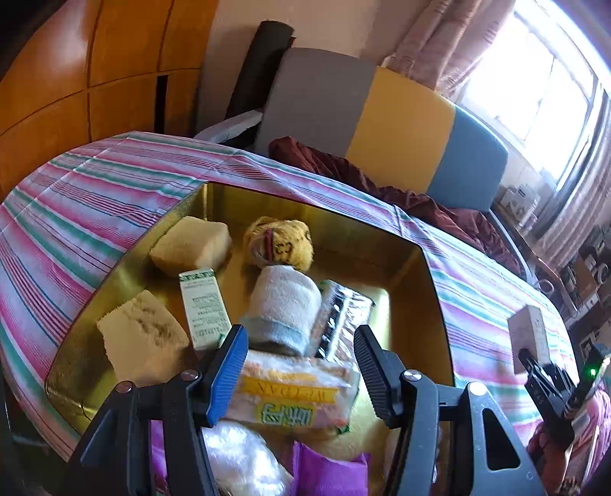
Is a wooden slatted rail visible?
nope
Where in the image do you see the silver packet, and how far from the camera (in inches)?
column 341, row 316, 7 inches
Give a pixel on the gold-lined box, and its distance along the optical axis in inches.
column 363, row 228, 10 inches
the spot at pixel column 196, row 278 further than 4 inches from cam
yep
